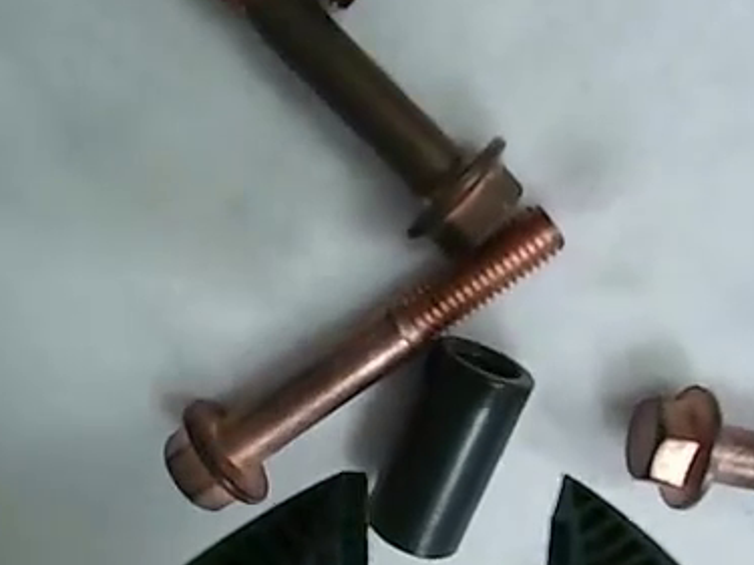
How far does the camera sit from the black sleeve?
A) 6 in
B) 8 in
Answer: A) 6 in
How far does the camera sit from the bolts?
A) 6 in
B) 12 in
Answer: A) 6 in
